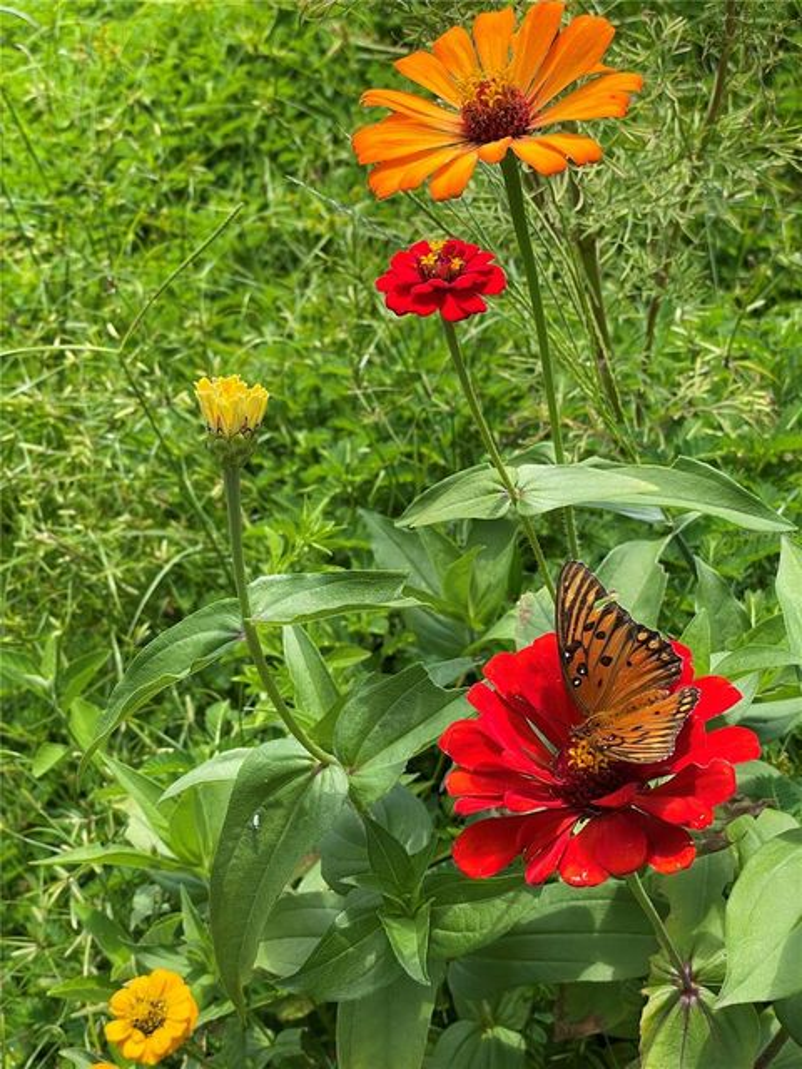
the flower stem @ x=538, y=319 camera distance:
62 cm
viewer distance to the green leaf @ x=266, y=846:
62 cm
